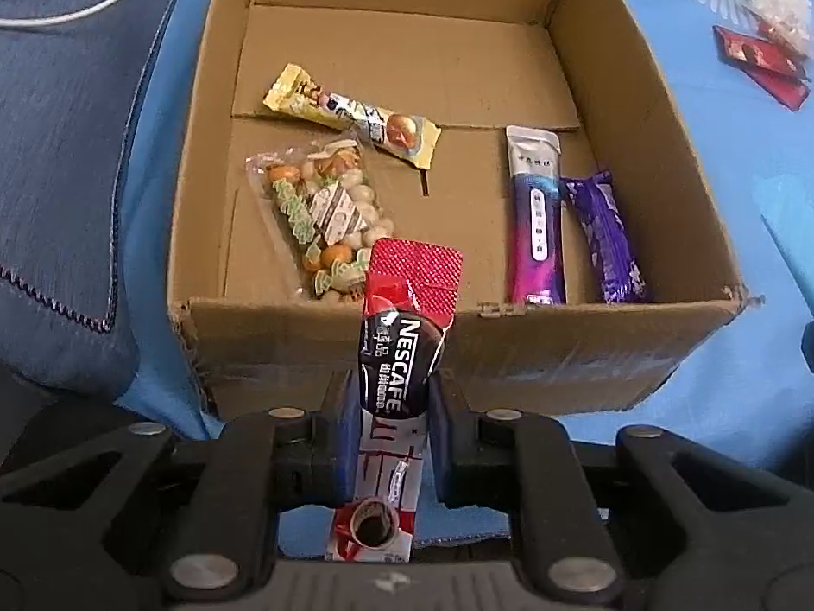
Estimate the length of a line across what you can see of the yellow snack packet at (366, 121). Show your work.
Physical span: about 12.2 cm
Edge pixels: (274, 83), (433, 149)
Span in pixels = sqrt((433 - 274)^2 + (149 - 83)^2) = 172 px
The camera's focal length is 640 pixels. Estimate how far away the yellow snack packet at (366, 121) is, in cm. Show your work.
Distance from the camera = focal length * physical span / span in pixels = 640 * 12.2 / 172 = 45.4 cm
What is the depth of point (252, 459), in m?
0.09
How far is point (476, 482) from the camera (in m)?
0.10
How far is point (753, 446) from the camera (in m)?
0.38
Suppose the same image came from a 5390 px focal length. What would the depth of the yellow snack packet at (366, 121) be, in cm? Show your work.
Distance from the camera = focal length * physical span / span in pixels = 5390 * 12.2 / 172 = 382.3 cm
